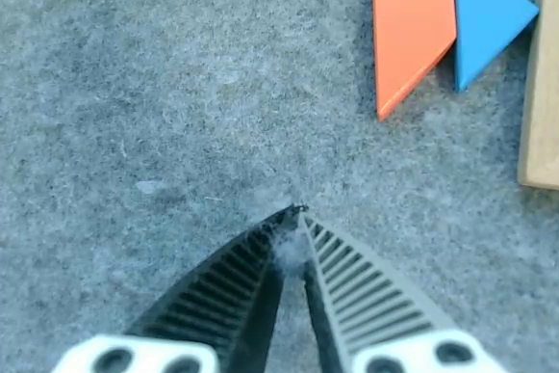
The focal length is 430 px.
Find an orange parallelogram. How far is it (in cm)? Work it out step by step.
Pixel: (414, 1)
Endpoints: (373, 22), (454, 19)
Apparent span = √((454 - 373)² + (22 - 19)²) = 81 px
Actual span ≈ 2.4 cm
Distance from the camera = focal length × actual span / apparent span = 430 × 2.4 / 81 = 12.7 cm
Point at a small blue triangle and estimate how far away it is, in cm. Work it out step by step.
Pixel: (493, 13)
Endpoints: (456, 19), (533, 17)
Apparent span = √((533 - 456)² + (19 - 17)²) = 77 px
Actual span ≈ 2.2 cm
Distance from the camera = focal length × actual span / apparent span = 430 × 2.2 / 77 = 12.3 cm
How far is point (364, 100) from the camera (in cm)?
14.4
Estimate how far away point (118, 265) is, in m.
0.148
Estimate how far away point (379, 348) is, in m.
0.075
